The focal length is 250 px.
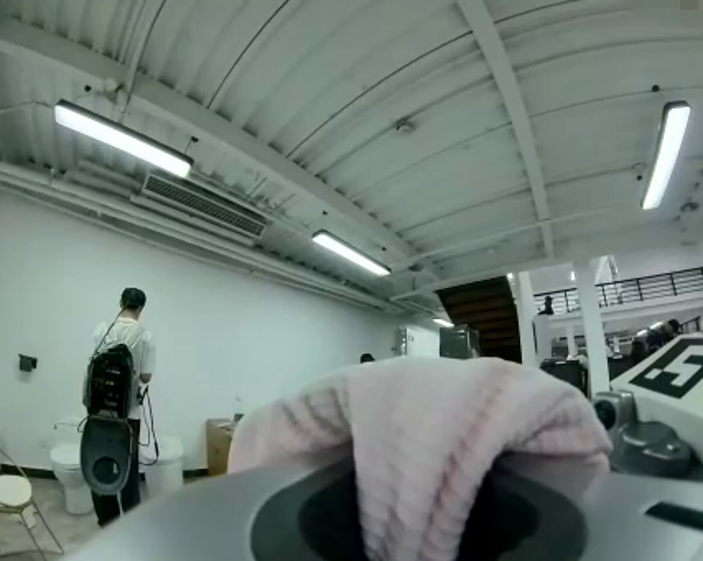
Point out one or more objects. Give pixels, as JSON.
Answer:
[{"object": "cloth", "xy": [432, 433]}]

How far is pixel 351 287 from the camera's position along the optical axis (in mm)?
4346

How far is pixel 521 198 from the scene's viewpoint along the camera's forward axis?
6.939ft

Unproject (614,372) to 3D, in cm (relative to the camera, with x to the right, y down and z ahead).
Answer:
(324.7, 106.9, 188.0)

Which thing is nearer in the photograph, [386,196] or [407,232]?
[386,196]

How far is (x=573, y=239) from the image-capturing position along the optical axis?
2522mm

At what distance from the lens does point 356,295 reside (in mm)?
4148

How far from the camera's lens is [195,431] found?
233.4cm

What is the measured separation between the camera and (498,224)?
2.581 meters

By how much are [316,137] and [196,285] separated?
7.007 feet

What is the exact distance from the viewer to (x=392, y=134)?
1760mm

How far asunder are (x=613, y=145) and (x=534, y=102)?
868mm

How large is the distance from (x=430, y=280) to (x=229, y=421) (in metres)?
3.542

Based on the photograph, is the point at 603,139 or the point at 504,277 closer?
the point at 603,139

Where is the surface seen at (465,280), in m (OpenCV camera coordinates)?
(1.732, -0.033, 3.570)

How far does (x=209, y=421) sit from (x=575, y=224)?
15.873 feet

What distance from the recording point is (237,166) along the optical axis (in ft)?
7.119

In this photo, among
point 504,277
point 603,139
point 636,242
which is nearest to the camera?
point 603,139
